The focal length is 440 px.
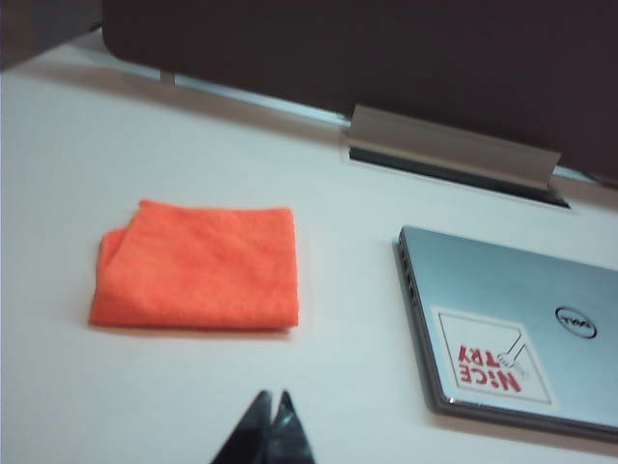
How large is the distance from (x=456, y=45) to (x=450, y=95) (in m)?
0.079

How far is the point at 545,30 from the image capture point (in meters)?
0.679

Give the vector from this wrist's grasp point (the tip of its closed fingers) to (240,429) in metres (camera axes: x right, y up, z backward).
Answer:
(-0.005, 0.001, 0.012)

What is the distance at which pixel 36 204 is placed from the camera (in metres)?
0.421

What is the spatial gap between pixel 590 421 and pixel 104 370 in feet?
1.167

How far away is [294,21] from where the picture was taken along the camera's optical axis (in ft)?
2.260

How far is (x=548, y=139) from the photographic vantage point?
785 mm

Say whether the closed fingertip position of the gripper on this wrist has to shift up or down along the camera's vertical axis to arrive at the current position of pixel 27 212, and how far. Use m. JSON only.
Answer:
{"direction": "up", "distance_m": 0.057}

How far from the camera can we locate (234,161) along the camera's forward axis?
587 millimetres

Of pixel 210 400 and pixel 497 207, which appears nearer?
pixel 210 400

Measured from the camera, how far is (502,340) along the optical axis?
1.257 ft

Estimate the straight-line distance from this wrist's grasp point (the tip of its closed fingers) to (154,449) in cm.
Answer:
21.1

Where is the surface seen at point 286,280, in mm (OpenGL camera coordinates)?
(-27, -42, -382)

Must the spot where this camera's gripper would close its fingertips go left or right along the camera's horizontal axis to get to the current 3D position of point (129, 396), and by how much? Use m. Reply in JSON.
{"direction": "left", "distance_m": 0.112}

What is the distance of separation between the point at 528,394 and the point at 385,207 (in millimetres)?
295

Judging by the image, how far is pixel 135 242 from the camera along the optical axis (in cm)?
38.4

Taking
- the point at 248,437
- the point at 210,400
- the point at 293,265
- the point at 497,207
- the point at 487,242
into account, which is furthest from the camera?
the point at 497,207

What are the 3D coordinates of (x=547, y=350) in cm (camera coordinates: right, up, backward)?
(20.2, -10.3, -38.6)

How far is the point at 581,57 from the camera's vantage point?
701 millimetres

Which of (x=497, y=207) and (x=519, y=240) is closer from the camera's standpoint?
(x=519, y=240)

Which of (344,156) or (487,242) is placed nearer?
(487,242)

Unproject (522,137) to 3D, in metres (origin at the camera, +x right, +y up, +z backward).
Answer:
(0.366, 0.170, -0.783)

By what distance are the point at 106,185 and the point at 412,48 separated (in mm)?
504

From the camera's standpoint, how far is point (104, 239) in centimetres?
38.7

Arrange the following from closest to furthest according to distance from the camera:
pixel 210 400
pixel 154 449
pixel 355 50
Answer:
pixel 154 449, pixel 210 400, pixel 355 50

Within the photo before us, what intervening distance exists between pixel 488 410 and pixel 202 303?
230mm

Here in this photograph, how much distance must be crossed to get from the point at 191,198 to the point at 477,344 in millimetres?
328
